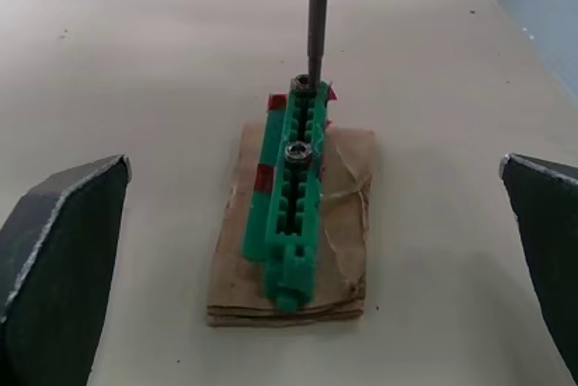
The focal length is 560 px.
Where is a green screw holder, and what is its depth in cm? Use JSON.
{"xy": [284, 209], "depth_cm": 9.6}
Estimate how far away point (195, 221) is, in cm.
11.3
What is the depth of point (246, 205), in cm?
11.1
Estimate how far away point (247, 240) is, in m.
0.096
